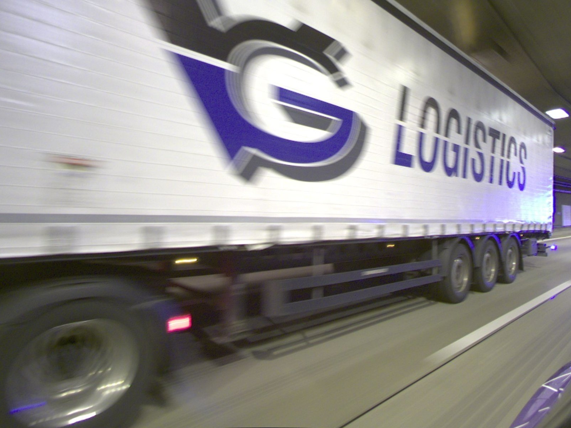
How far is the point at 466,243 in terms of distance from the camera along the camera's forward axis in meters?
5.97

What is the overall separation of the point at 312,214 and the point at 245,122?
40.3 inches

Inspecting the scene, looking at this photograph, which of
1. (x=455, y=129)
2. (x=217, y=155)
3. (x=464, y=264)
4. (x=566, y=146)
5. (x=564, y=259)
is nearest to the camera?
(x=217, y=155)

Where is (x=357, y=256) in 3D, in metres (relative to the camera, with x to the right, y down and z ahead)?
(1.42, 0.82, 7.19)

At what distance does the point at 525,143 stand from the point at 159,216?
8.45 metres

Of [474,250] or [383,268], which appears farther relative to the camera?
[383,268]

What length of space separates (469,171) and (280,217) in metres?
4.32

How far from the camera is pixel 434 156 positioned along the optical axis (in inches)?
203

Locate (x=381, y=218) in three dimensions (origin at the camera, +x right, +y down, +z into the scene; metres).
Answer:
(1.11, 0.05, 4.17)

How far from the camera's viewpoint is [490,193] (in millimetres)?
6591

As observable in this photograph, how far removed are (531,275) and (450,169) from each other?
485 centimetres

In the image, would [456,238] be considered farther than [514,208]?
No

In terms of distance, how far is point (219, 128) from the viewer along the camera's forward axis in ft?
8.97

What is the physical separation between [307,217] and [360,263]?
4.05m

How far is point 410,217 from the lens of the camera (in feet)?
15.1

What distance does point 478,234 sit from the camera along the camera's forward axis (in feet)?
22.2

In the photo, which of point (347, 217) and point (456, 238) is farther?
point (456, 238)

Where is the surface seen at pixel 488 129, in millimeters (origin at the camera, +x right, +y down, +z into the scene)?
(3622, -1464, 6515)

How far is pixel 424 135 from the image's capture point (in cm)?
494

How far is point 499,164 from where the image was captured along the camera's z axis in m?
6.92

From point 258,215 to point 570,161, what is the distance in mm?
30700

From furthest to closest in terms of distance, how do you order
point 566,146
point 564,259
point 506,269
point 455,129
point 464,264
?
point 566,146
point 564,259
point 506,269
point 464,264
point 455,129

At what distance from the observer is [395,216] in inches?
172
